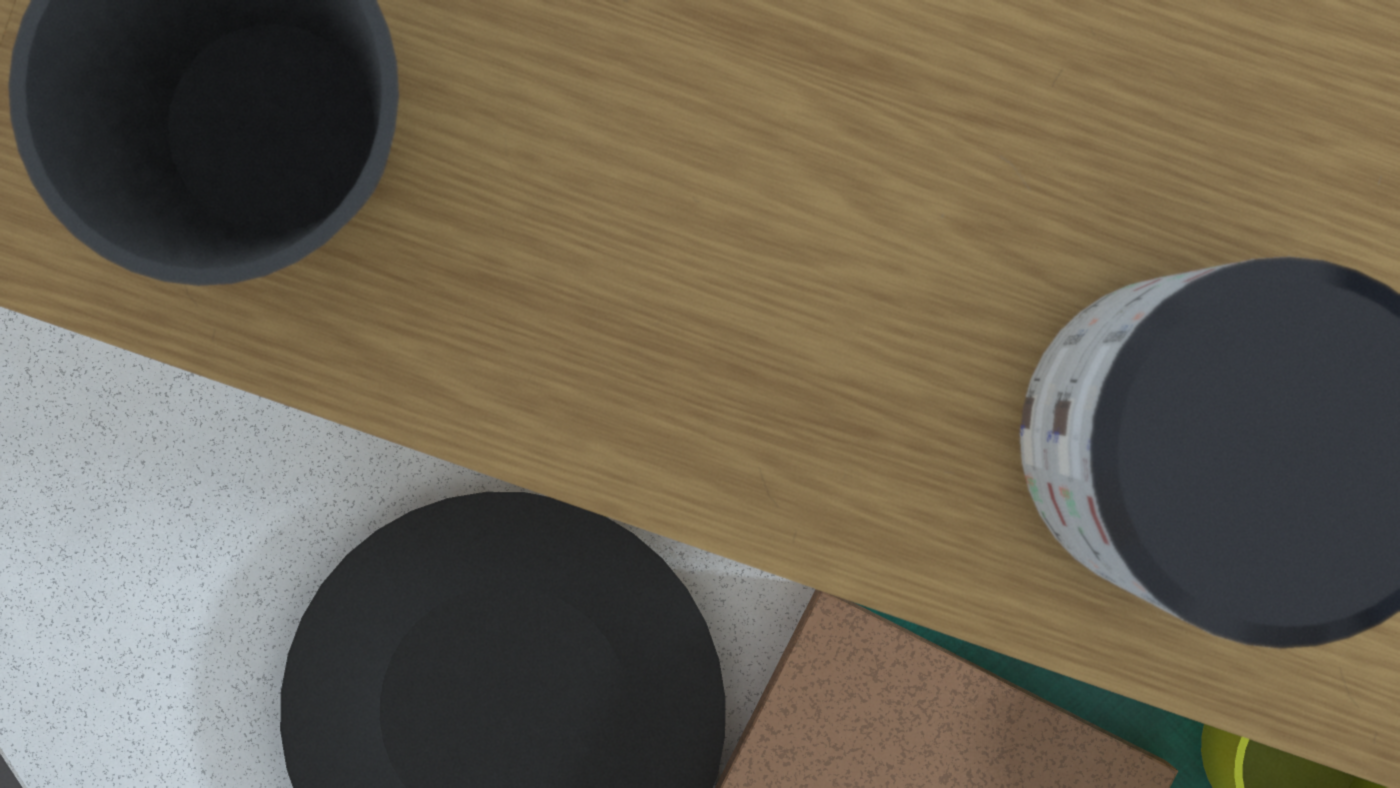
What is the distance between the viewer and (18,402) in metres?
1.223

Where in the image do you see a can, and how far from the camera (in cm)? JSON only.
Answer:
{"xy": [1230, 447], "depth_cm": 50.9}

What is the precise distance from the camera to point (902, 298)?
0.631 meters

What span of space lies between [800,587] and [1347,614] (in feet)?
2.357

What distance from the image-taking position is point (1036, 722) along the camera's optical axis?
1.192 metres

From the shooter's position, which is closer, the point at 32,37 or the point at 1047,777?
the point at 32,37

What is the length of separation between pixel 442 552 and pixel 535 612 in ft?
0.146

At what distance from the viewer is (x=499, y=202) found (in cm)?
63.1

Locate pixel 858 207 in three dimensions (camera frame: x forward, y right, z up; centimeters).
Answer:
(63.1, 3.3, 3.9)

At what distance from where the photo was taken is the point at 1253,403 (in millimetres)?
509

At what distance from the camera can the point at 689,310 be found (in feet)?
2.070

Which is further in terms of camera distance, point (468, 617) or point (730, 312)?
point (468, 617)

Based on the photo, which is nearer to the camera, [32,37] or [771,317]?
[32,37]

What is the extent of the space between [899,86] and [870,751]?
59.8cm

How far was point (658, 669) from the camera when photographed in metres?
1.213

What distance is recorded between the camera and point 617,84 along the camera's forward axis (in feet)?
2.068

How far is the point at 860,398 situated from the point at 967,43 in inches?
3.02

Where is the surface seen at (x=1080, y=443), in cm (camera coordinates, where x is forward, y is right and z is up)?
(52.6, 6.6, -0.9)
